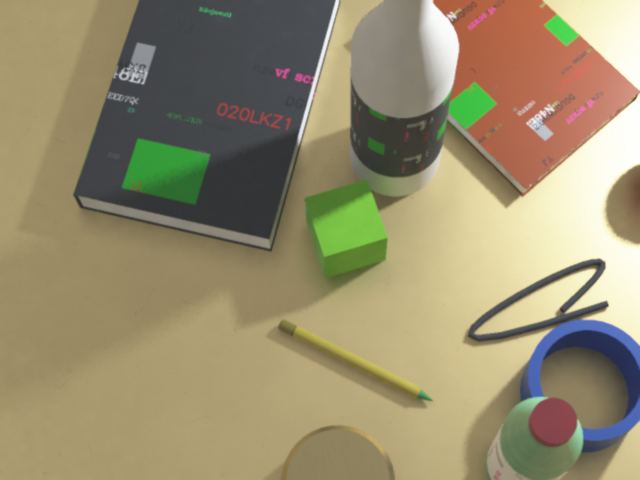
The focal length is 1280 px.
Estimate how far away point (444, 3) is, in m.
1.106
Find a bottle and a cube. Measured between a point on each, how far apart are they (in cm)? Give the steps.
Bottle: pixel (536, 442), depth ≈ 84.1 cm
Cube: pixel (346, 228), depth ≈ 99.9 cm
Difference across the image ≈ 18.7 cm
Depth difference = 99.9 - 84.1 = 15.8 cm
Total distance = √(difference across the image² + depth difference²) = √(18.7² + 15.8²) = 24.5 cm
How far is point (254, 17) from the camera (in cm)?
109.1
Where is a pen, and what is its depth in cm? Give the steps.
Position in the image: (353, 360)
Opposite edges: (279, 324), (432, 400)
Size in pixels = √((432 - 279)² + (400 - 324)²) = 171 px
True size ≈ 13.5 cm
Depth = focal length × true size / size in pixels = 1280 × 13.5 / 171 = 101.1 cm
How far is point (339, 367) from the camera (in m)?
1.014
